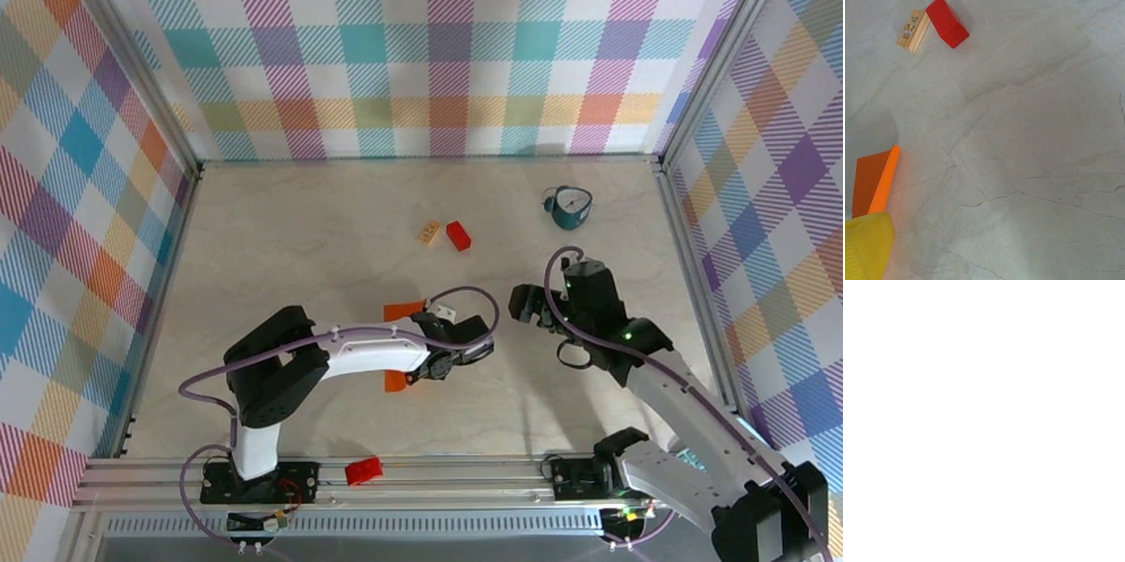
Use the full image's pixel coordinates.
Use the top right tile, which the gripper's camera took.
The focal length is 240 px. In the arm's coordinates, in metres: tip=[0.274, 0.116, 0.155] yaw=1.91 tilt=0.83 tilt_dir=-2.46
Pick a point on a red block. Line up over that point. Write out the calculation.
Red block: pixel (947, 21)
Spot straight below the gripper: (1065, 215)
Error right in the image: about -0.122 m
Error up in the image: about 0.230 m
Image right, in the arm's axes = (cos(yaw), sin(yaw)) = (cos(1.91), sin(1.91)) = (-0.333, 0.943)
Image up, in the arm's axes = (-sin(yaw), cos(yaw)) = (-0.943, -0.333)
Move = error right * image right + error up * image up = -0.122 * (-0.333, 0.943) + 0.230 * (-0.943, -0.333) = (-0.176, -0.192) m
New position = tip + move = (0.274, 0.116) + (-0.176, -0.192) = (0.098, -0.076) m
Distance to move = sqrt((-0.176)^2 + (-0.192)^2) = 0.260 m
Lined up before the move (within 0.02 m)? 0.260 >= 0.02, so no
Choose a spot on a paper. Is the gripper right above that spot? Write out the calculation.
Paper: pixel (874, 181)
Spot straight below the gripper: (1065, 215)
Error right in the image: about -0.224 m
Error up in the image: about 0.040 m
Image right, in the arm's axes = (cos(yaw), sin(yaw)) = (cos(1.91), sin(1.91)) = (-0.333, 0.943)
Image up, in the arm's axes = (-sin(yaw), cos(yaw)) = (-0.943, -0.333)
Move = error right * image right + error up * image up = -0.224 * (-0.333, 0.943) + 0.040 * (-0.943, -0.333) = (0.037, -0.225) m
New position = tip + move = (0.274, 0.116) + (0.037, -0.225) = (0.311, -0.109) m
Distance to move = sqrt(0.037^2 + (-0.225)^2) = 0.228 m
Lined up (within 0.02 m)? 0.228 >= 0.02, so no
